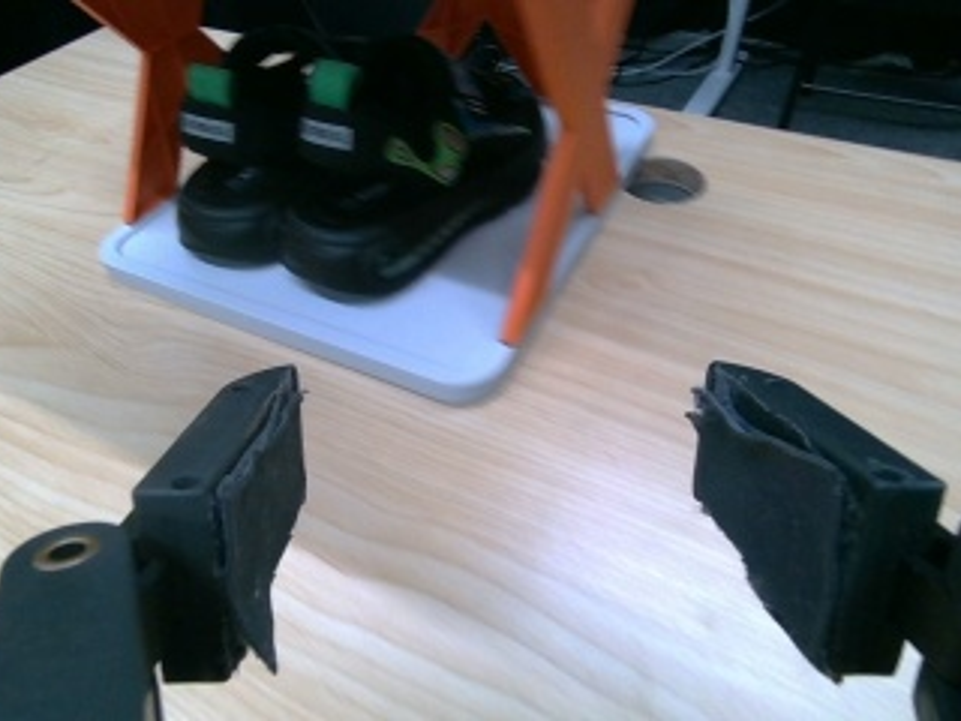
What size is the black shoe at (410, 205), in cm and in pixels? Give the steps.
True span ≈ 11.0 cm
Endpoints: (396, 289), (438, 52)
Apparent span = √((438 − 396)² + (289 − 52)²) = 241 px
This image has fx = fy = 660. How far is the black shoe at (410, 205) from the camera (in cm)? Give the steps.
Depth = focal length × true span / apparent span = 660 × 11.0 / 241 = 30.1 cm
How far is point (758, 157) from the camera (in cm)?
39.5
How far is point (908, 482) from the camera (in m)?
0.065
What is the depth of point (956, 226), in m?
0.340
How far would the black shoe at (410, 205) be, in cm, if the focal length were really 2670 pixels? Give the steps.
Depth = focal length × true span / apparent span = 2670 × 11.0 / 241 = 121.9 cm
